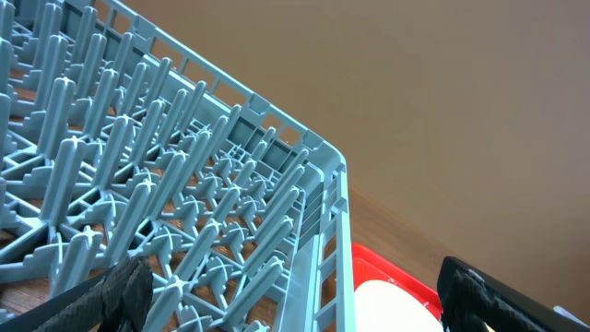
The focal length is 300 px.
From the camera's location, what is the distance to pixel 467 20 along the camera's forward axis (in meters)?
0.50

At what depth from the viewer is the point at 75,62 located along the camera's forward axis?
1.209 ft

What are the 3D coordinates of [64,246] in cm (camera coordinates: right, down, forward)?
(-15.0, 5.2, 19.2)

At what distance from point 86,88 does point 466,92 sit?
0.59 meters

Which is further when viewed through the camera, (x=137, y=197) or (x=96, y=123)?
(x=96, y=123)

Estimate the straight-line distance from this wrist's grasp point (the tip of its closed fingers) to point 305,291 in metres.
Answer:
0.19

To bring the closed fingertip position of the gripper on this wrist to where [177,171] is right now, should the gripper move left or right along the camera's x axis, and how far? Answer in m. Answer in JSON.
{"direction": "left", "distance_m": 0.096}

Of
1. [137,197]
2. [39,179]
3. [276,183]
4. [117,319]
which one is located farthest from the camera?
[276,183]

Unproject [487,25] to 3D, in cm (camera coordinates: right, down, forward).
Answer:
(32.2, -23.7, 49.6)

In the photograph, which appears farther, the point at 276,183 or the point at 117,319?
the point at 276,183

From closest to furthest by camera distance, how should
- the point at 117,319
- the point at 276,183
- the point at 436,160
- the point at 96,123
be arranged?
the point at 117,319 → the point at 96,123 → the point at 276,183 → the point at 436,160

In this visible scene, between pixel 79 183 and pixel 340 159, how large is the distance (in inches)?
12.09

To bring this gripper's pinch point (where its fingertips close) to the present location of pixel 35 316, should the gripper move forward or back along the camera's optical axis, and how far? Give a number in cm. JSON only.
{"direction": "back", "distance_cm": 3.6}

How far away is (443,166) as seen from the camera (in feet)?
1.99

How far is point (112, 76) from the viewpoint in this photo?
0.28 m

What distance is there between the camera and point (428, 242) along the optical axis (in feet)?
2.15

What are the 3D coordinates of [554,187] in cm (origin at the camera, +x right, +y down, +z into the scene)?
(52.2, 4.2, 59.5)

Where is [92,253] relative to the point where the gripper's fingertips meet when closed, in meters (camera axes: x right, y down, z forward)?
(-0.106, 0.012, 0.061)

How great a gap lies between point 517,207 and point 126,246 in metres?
0.72

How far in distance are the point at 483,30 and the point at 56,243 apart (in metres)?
0.63

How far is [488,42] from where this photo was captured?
50.6cm

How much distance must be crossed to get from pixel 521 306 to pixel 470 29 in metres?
0.57

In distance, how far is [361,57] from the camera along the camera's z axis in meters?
0.54

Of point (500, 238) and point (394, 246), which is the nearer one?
point (394, 246)

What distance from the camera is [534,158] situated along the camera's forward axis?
0.58m

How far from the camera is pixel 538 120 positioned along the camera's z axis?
0.55 m

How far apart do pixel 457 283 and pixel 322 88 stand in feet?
1.71
